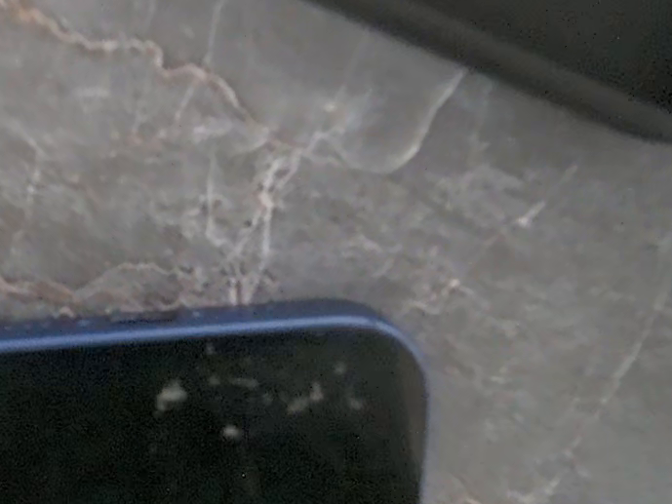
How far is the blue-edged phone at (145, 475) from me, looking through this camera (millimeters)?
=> 79 mm
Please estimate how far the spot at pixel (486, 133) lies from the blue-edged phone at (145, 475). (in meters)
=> 0.057 m
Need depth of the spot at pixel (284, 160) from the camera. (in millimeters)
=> 82 mm
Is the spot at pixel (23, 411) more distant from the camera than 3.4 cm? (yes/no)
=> yes
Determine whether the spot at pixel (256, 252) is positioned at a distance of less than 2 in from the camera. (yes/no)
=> no
